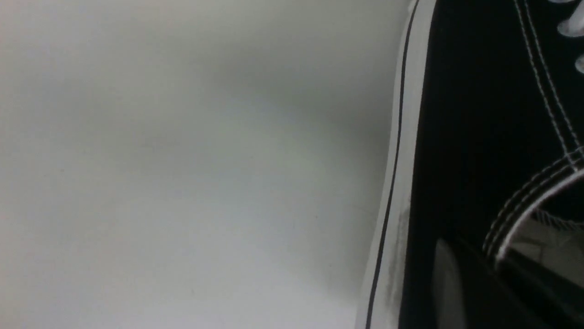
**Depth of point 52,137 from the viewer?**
approx. 215 mm

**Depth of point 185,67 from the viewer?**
approx. 223 mm

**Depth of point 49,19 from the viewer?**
approx. 224 mm

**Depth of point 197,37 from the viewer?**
approx. 225 mm

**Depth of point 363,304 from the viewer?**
approx. 206 mm

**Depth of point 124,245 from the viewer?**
approx. 208 mm

